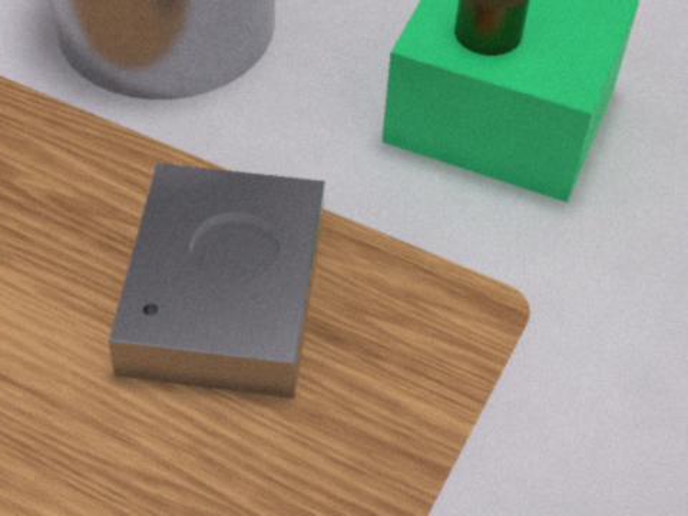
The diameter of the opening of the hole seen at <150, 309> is 0.5 cm.
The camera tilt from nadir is 38 deg.
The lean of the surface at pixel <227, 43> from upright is 0 deg.
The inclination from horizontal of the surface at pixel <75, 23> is 90 deg.
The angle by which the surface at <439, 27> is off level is 0 deg.
